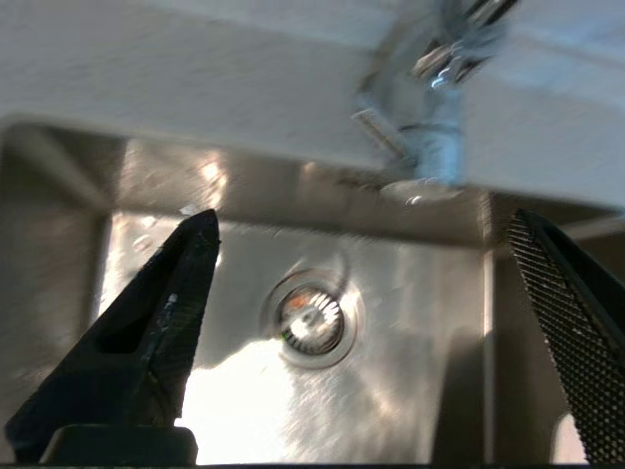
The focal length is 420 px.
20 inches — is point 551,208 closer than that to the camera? Yes
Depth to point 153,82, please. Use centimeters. Looks like 29.8 centimeters.
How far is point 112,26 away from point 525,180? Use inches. approx 13.9 inches
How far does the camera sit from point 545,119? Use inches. Depth: 15.4 inches.
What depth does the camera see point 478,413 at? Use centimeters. Its depth is about 51.5 centimeters.
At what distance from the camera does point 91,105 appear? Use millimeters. Depth: 287 millimeters.
